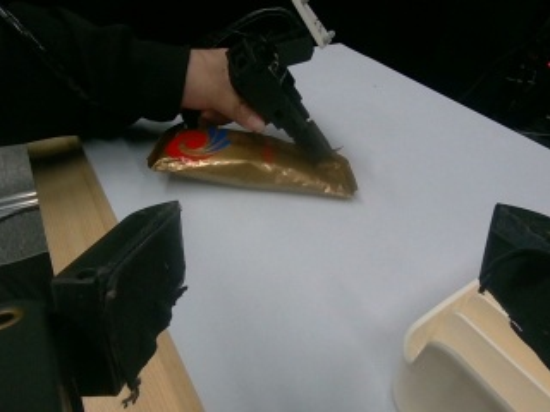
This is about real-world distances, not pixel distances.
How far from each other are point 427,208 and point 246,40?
22.6 cm

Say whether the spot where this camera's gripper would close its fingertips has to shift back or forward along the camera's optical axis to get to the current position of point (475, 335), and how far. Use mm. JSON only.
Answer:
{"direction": "forward", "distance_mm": 77}

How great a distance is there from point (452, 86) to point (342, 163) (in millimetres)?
1382

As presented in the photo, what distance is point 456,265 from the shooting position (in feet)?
0.99

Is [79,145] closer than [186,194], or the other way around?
[186,194]

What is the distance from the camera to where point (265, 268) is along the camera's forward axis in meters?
0.29

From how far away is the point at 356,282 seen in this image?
284 mm

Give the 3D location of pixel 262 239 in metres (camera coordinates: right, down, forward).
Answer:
(-0.010, 0.028, 0.314)

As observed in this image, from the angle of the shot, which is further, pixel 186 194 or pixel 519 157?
pixel 519 157

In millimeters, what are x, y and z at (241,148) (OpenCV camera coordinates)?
(-31, -55, 361)

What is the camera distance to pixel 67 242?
32.2 cm

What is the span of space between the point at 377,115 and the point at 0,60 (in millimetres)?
402

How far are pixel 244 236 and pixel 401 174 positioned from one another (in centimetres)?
18.9

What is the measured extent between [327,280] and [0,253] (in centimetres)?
115.6

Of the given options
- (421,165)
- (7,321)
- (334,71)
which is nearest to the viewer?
(7,321)

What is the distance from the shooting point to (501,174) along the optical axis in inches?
16.07

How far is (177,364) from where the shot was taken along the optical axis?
0.761ft

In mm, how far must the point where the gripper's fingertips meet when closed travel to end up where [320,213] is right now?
231

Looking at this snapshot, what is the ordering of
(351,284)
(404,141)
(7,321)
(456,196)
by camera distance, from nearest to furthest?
1. (7,321)
2. (351,284)
3. (456,196)
4. (404,141)

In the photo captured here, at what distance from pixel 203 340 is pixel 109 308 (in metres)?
0.20

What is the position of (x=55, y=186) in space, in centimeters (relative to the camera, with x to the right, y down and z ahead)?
(-21.4, -1.9, 37.6)

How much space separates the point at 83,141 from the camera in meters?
0.41

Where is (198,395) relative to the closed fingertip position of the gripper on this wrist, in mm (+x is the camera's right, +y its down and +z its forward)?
(-59, 103, 106)

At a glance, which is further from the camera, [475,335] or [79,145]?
[79,145]

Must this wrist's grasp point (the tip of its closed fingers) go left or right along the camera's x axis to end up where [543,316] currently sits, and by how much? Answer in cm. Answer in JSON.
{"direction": "right", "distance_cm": 4.1}

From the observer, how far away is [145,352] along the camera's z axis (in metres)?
0.08

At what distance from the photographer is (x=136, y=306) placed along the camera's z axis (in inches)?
2.80
